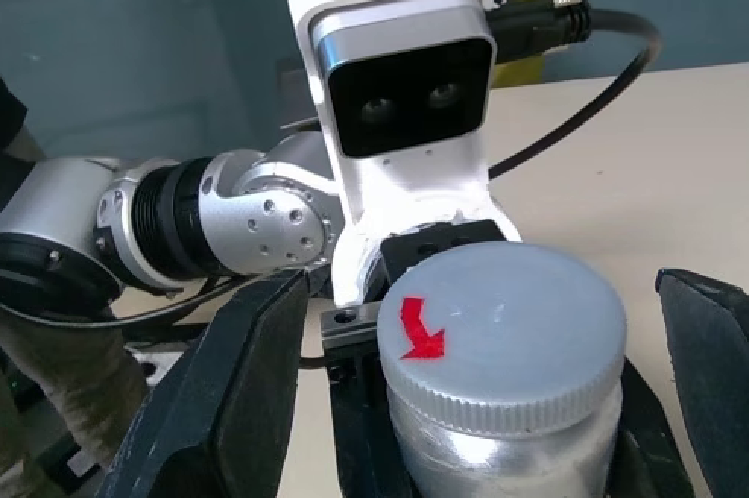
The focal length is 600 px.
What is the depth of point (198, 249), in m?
0.263
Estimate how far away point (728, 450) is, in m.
0.093
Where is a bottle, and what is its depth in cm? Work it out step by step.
Pixel: (500, 386)
Edge pixels: (389, 407), (620, 378)
Size in pixels = √((620 - 389)² + (407 - 378)²) = 233 px
True size ≈ 4.6 cm
Depth = focal length × true size / size in pixels = 600 × 4.6 / 233 = 11.8 cm
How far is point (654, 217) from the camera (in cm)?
46.0
